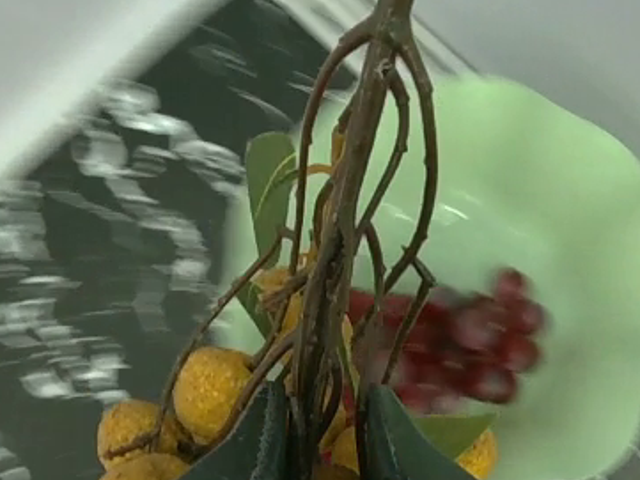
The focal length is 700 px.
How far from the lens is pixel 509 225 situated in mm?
394

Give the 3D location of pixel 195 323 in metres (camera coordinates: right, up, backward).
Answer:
(-0.076, -0.052, -0.427)

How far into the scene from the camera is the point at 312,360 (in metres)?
0.137

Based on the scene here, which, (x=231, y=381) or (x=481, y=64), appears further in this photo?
(x=481, y=64)

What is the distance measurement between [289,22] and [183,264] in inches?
7.00

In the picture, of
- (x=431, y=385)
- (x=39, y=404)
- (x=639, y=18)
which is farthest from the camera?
(x=39, y=404)

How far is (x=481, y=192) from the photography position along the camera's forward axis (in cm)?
39.8

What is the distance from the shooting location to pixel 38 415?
42.9cm

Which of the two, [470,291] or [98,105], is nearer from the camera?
[470,291]

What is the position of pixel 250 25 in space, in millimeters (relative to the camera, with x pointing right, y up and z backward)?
(-46, 143, -484)

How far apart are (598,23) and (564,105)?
0.278 ft

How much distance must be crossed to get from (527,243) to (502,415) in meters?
0.098

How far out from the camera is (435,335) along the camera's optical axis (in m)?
0.350

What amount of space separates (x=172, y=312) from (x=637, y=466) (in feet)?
0.926

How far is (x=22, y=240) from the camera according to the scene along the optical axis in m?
0.469

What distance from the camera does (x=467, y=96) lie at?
37.4 centimetres

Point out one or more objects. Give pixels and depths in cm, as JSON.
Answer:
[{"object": "plate", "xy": [562, 234], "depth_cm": 37.4}, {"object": "red grapes", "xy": [465, 349], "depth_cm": 34.4}]

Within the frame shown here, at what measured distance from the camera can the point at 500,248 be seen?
1.292ft
